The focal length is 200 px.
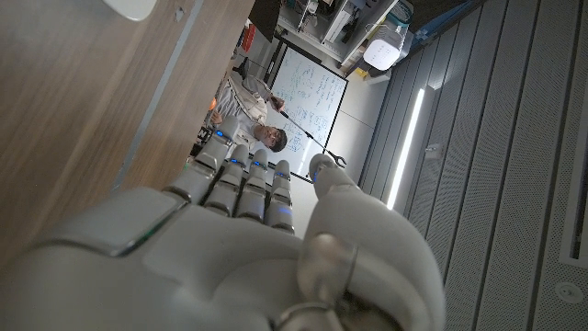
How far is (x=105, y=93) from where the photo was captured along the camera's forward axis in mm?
185

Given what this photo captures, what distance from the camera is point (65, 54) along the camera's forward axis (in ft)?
0.46

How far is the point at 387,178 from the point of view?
2074mm

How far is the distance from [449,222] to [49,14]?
181.0cm

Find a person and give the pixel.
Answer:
[246, 104]

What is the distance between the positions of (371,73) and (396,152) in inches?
34.84

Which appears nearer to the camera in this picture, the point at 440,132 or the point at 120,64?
the point at 120,64

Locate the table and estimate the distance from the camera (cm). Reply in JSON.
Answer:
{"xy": [82, 101], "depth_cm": 16.6}

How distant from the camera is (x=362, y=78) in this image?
8.087 feet

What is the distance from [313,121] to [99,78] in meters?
1.98

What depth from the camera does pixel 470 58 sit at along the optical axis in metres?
1.61

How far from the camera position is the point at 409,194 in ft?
5.82

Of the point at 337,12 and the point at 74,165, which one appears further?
the point at 337,12

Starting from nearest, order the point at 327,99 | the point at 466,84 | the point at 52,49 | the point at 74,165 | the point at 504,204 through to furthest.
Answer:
the point at 52,49
the point at 74,165
the point at 504,204
the point at 466,84
the point at 327,99

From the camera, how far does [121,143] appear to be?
0.23 metres

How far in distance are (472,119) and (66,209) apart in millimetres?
2000

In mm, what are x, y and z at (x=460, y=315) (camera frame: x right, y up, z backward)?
(973, -765, -1161)

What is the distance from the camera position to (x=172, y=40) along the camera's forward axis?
0.844 ft

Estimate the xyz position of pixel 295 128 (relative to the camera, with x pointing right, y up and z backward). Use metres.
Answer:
(0.054, 0.395, -2.057)
